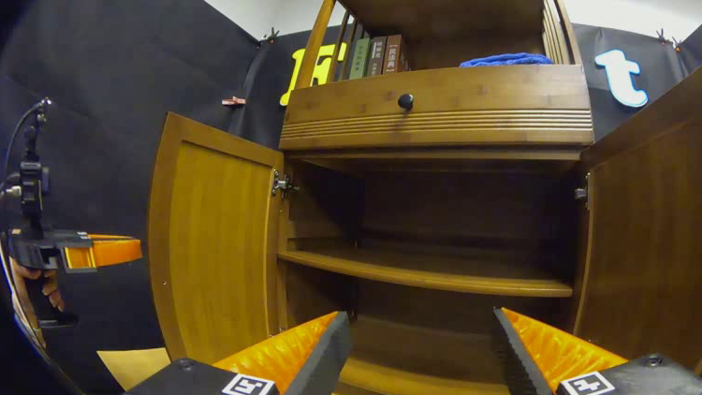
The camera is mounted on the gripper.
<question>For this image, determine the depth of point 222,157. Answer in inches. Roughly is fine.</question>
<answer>I'd say 18 inches.</answer>
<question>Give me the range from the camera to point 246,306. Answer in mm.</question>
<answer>That's 514 millimeters.</answer>
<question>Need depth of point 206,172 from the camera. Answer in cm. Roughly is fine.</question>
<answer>44 centimeters or so.</answer>
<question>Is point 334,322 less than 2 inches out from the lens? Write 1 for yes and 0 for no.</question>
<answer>0</answer>
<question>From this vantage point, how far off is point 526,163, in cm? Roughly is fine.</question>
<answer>It's roughly 41 centimeters from the lens.</answer>
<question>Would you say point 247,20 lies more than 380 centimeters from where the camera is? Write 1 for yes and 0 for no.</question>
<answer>0</answer>
